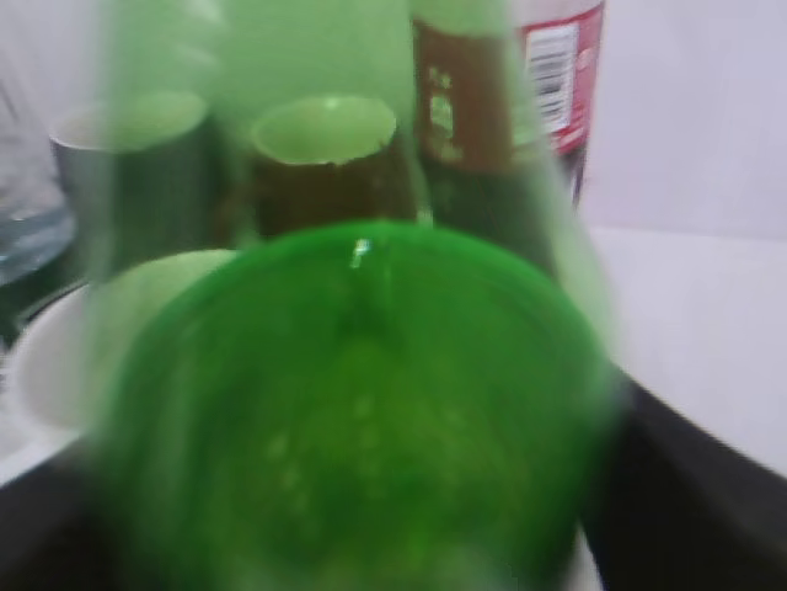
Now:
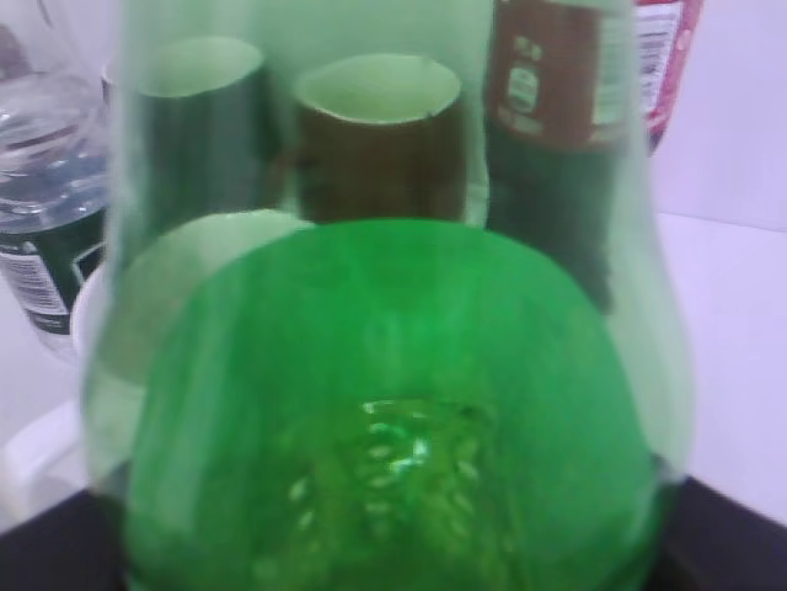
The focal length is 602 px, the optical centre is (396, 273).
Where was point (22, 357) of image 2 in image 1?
out of view
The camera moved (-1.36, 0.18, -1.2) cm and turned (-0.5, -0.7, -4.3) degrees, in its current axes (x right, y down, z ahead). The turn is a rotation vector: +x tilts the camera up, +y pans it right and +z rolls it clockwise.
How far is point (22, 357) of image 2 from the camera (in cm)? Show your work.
Same point in image 1: out of view, so can't triangulate
Depth ≈ 31.8 cm
